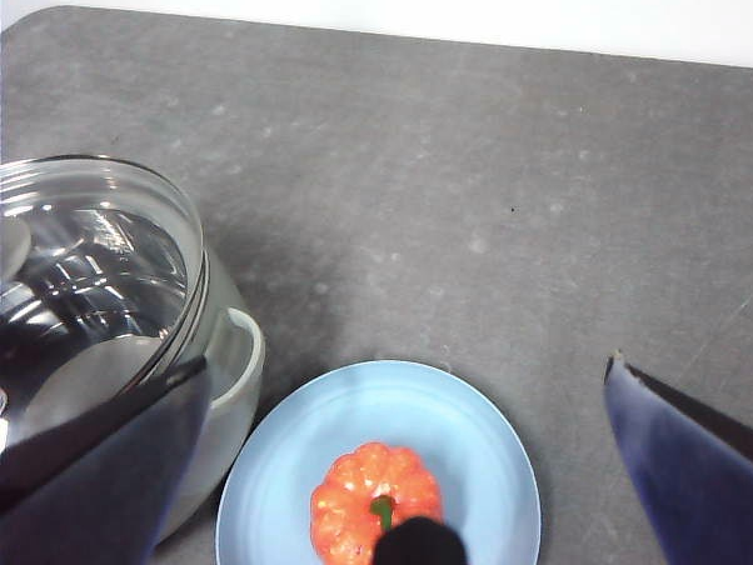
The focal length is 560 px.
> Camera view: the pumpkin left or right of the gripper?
Easy: left.
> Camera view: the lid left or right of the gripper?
Easy: left.
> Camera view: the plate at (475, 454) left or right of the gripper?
Easy: right.
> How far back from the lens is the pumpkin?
Somewhere near 32.2cm.
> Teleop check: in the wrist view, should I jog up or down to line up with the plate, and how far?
You need 18.9cm down.
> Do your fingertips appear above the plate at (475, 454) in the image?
Yes.
